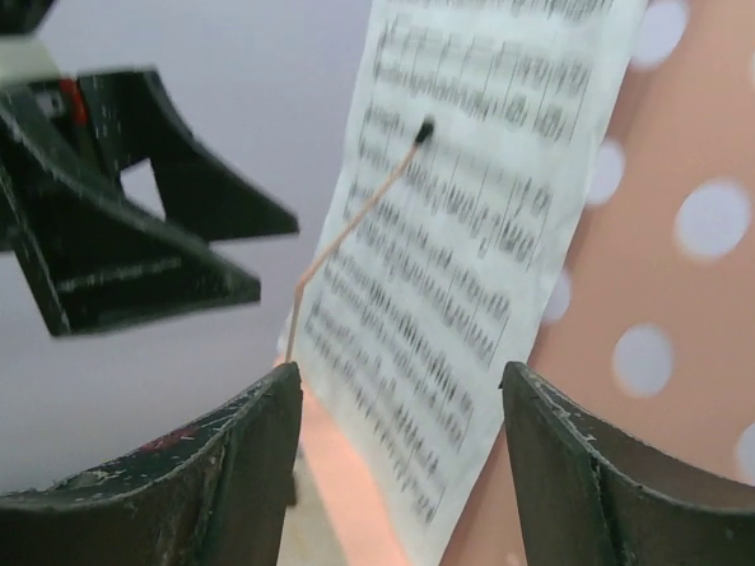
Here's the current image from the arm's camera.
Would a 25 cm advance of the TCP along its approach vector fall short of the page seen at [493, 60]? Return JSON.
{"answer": false}
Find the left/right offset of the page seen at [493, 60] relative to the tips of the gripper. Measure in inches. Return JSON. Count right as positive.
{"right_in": 1.4}
